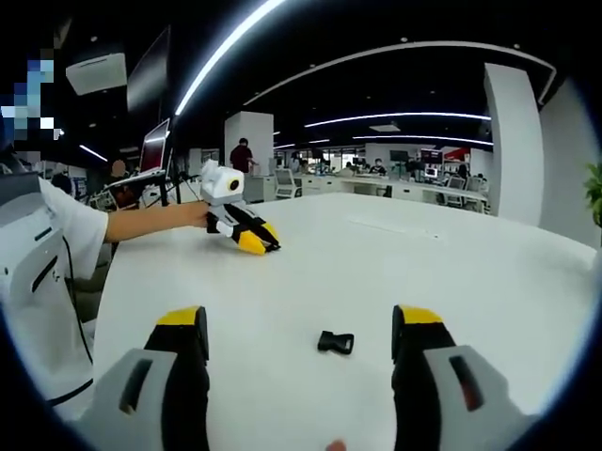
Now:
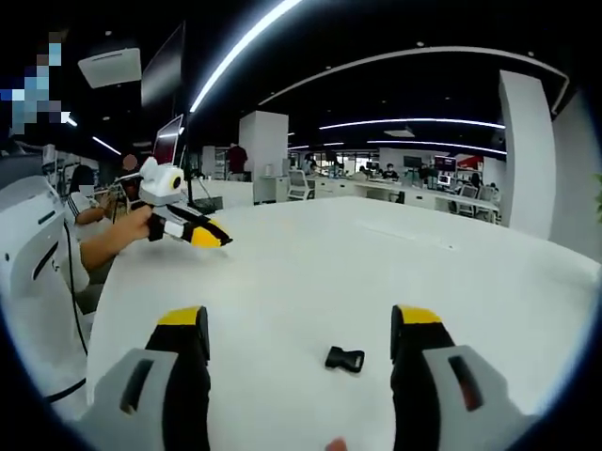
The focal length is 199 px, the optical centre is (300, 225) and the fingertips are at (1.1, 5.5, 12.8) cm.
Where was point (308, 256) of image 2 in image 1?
[298, 250]
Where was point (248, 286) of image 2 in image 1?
[244, 282]
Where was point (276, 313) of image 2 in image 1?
[270, 305]
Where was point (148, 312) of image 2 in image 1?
[149, 311]
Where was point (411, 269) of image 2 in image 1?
[400, 259]
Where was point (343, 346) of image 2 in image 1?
[334, 330]
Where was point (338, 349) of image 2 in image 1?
[329, 333]
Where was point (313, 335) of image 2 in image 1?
[305, 323]
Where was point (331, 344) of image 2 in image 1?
[322, 329]
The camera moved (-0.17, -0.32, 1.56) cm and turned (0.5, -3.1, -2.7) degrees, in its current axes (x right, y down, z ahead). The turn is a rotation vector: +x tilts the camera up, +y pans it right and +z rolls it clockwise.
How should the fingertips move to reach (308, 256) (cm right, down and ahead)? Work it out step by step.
In image 1: (298, 250)
Lens distortion: small
Corrected for the turn = (298, 250) rotated by (-0.5, 3.1, 2.7) degrees = (308, 252)
Disparity in y = 252 − 256 = -4 px, too small to triangulate
Estimated depth ≈ 35.0 cm
Right of the camera = (x − centre x) × depth / focal length = (308 − 300) × 35.0 / 199 = 1.4 cm
Down from the camera = (y − centre y) × depth / focal length = (256 − 225) × 35.0 / 199 = 5.5 cm
From the fingertips = (right, down, depth) − fingertips = (1.4, 5.5, 35.0) − (1.1, 5.5, 12.8) = (0.3, 0.0, 22.2) cm
Between the fingers? no
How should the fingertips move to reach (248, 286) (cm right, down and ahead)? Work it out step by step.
In image 1: (244, 282)
Lens distortion: small
Corrected for the turn = (244, 282) rotated by (-0.5, 3.1, 2.7) degrees = (253, 281)
Disparity in x = 253 − 248 = 5 px, too small to triangulate
Estimated depth ≈ 24.3 cm
Right of the camera ≈ -6.7 cm
Down from the camera ≈ 7.9 cm
From the fingertips = (right, down, depth) − fingertips = (-6.7, 7.9, 24.3) − (1.1, 5.5, 12.8) = (-7.8, 2.4, 11.5) cm
Between the fingers? no
